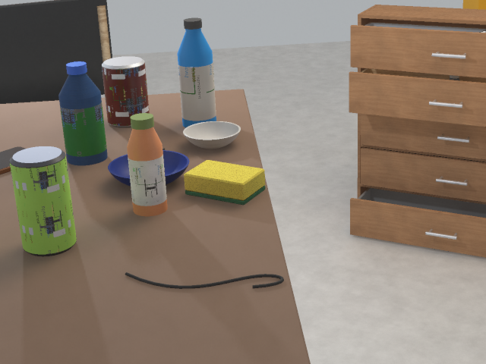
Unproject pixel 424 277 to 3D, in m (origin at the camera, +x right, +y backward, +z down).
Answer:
(0.573, -2.796, 0.300)

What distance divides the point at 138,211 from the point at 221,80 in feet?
12.91

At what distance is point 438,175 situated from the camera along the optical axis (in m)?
2.96

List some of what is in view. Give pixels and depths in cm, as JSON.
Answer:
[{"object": "bottle", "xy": [196, 76], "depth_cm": 147.6}]

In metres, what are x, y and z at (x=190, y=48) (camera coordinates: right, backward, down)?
(-0.086, -1.464, -0.221)

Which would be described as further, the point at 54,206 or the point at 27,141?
the point at 27,141

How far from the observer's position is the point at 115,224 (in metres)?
1.16

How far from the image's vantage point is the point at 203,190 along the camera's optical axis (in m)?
1.22

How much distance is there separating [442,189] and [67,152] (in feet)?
6.08

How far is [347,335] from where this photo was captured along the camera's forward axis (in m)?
2.50

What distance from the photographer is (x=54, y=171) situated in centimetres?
104.6

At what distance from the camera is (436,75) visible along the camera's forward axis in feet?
9.54

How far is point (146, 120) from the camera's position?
44.87 inches

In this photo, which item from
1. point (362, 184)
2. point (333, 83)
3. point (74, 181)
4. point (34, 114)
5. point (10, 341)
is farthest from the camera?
point (333, 83)

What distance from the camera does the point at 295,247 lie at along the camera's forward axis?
3033mm

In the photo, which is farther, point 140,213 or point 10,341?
point 140,213

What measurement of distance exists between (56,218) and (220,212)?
0.739 feet

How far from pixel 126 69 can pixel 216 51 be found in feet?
14.10
